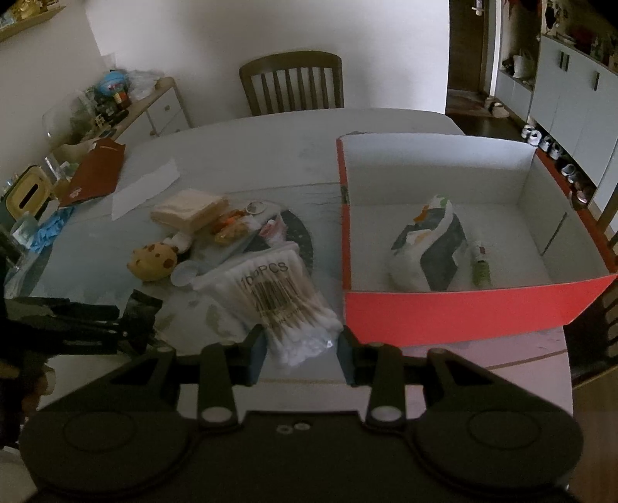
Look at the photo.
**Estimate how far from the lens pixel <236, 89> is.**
Approximately 1156 mm.

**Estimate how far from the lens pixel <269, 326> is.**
Approximately 140 mm.

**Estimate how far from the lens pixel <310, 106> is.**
Approximately 1185 mm.

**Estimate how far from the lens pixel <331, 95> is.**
Approximately 1109 mm.

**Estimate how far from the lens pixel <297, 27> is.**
Approximately 911 mm.

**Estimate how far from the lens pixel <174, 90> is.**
Approximately 1091 mm.

